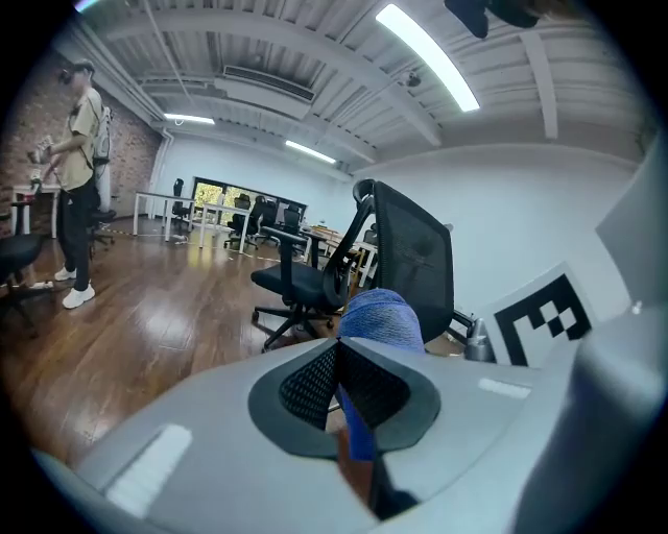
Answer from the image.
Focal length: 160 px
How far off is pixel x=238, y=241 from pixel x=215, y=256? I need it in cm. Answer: 102.5 centimetres
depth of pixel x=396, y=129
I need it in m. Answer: 2.339 metres
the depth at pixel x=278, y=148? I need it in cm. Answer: 336.2 centimetres
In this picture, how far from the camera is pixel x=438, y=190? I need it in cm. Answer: 209.2 centimetres
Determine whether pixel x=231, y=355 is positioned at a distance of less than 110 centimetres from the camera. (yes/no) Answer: Yes
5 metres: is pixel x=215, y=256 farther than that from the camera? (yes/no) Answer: No
